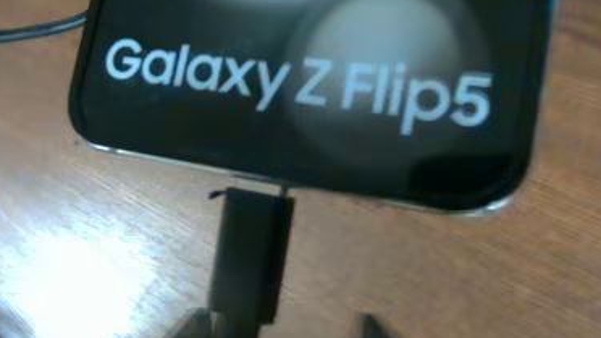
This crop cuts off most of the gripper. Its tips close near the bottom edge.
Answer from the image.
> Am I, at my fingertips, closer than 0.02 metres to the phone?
No.
